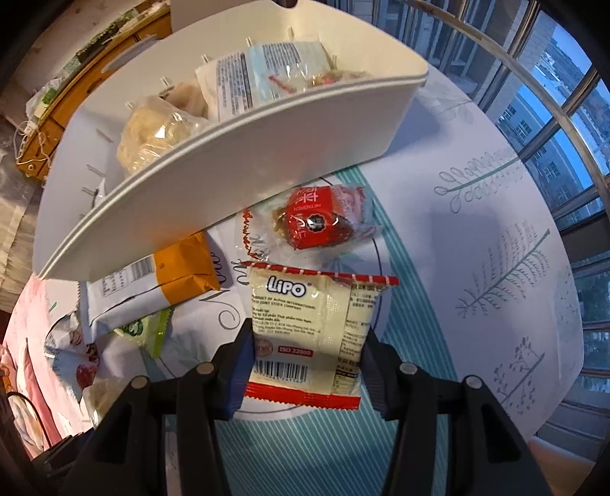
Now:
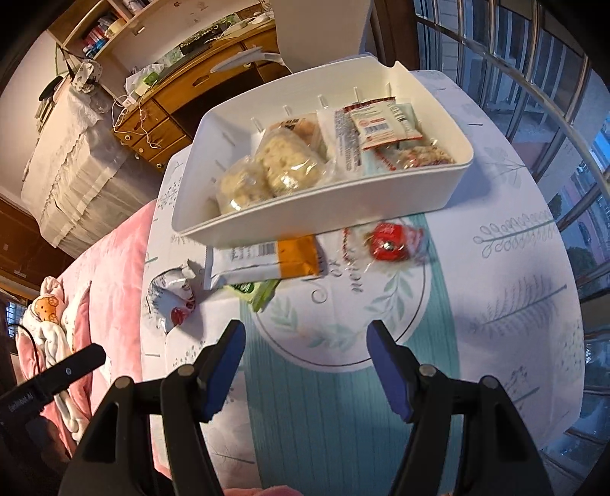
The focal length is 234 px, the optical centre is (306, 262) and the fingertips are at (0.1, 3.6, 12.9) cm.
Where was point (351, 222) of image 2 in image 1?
[251, 198]
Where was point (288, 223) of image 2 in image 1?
[156, 220]
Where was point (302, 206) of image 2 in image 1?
[167, 186]
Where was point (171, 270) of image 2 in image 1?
[58, 322]
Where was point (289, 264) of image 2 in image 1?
[174, 283]
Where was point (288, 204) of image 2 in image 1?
[145, 186]
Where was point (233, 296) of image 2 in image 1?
[127, 341]
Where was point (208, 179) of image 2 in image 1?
[79, 190]
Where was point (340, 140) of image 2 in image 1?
[223, 89]
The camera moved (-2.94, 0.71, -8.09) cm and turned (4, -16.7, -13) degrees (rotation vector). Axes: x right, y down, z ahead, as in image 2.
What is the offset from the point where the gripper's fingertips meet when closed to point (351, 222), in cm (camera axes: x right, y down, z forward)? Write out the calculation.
Same point in image 1: (251, 198)
Lens distortion: too large to triangulate
Depth ≈ 23.7 cm
Right of the camera ≈ 4.7 cm
Down from the camera ≈ -4.2 cm
From the fingertips = (right, down, depth) - fingertips = (4.7, -4.2, 23.7) - (0.1, 3.6, 12.9) = (4.6, -7.8, 10.8) cm
Would closing now pinch that exact spot? no
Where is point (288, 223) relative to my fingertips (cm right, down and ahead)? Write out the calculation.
Same point in image 1: (156, 220)
Lens distortion: too large to triangulate
Depth ≈ 22.5 cm
Right of the camera = (x - centre x) × depth / focal length = (288 - 306) × 22.5 / 234 = -1.7 cm
Down from the camera = (y - centre y) × depth / focal length = (223 - 262) × 22.5 / 234 = -3.8 cm
From the fingertips = (right, down, depth) - fingertips = (-1.7, -3.8, 22.5) - (0.1, 3.6, 12.9) = (-1.8, -7.4, 9.6) cm
Would closing now pinch that exact spot? no
